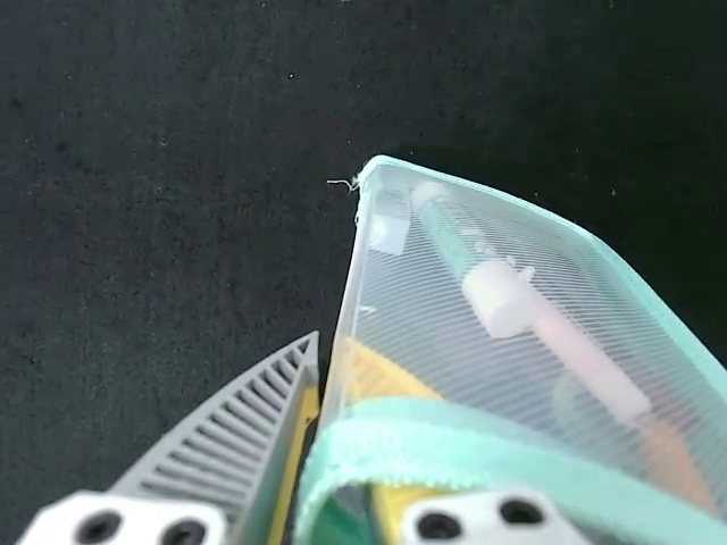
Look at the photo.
Query: The point at 541,107 nearer to the lens than the point at 262,441?
Result: nope
Query: distance from camera to the point at 38,36?
Result: approximately 9.9in
Query: What's the camera's distance to the point at 692,125?
Result: approximately 10.4in
Query: What's the depth to the point at 429,152?
Result: approximately 10.4in
Query: Not the pixel distance, the real one: how far is the point at 262,441 from the point at 692,125?
Result: approximately 10.9in
